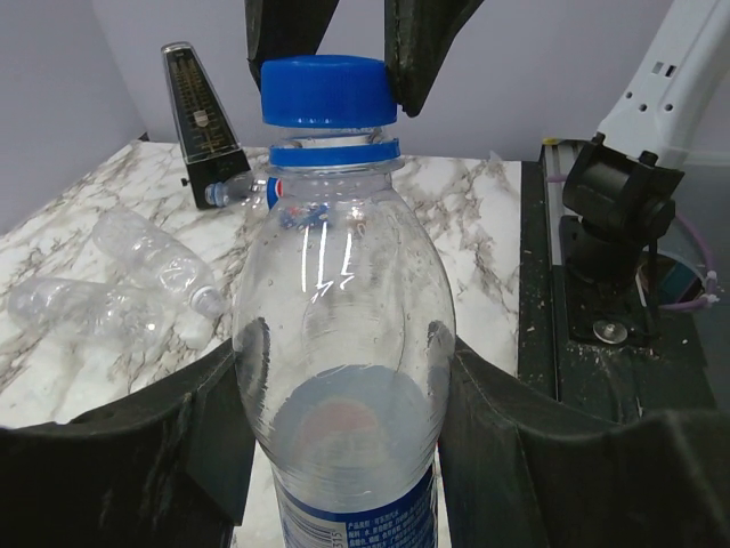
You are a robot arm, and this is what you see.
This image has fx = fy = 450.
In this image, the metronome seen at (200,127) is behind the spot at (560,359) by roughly 17.6 cm.
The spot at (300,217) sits 9.6 cm from the camera.
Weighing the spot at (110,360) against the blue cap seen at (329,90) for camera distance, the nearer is the blue cap seen at (329,90).
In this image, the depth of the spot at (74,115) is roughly 72.6 cm.
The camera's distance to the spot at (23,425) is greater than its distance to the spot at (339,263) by 30.5 cm.
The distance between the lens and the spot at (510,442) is 6.7 cm.
